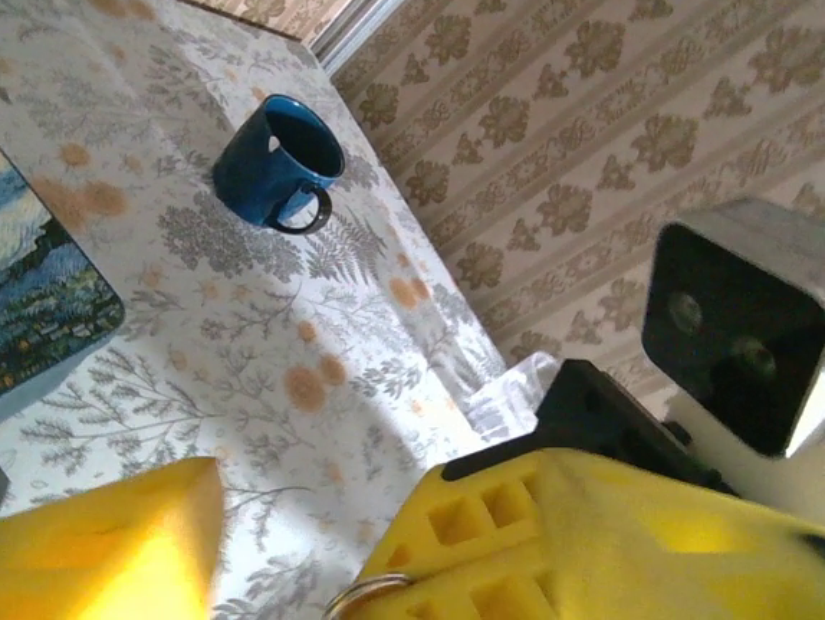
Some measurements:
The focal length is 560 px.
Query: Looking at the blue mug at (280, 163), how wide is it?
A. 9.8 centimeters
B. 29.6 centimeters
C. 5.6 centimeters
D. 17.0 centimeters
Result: A.
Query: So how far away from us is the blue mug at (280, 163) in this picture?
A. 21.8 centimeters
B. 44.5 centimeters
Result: B.
